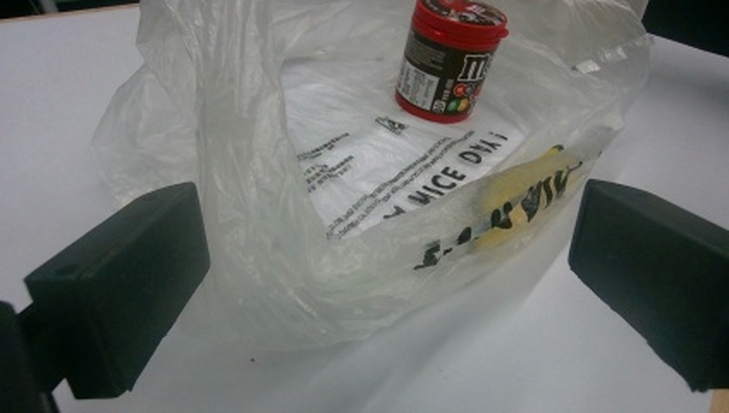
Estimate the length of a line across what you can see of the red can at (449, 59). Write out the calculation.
Actual size ≈ 6.1 cm
Edge pixels: (404, 49), (488, 68)
Apparent size = sqrt((488 - 404)^2 + (68 - 49)^2) = 86 px
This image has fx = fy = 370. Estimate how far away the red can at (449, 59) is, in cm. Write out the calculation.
Distance from the camera = focal length * actual size / apparent size = 370 * 6.1 / 86 = 26.2 cm
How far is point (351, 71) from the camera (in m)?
0.32
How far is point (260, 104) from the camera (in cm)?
15.4
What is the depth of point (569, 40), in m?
0.28
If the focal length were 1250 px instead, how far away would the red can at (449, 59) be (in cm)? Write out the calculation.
Distance from the camera = focal length * actual size / apparent size = 1250 * 6.1 / 86 = 88.7 cm
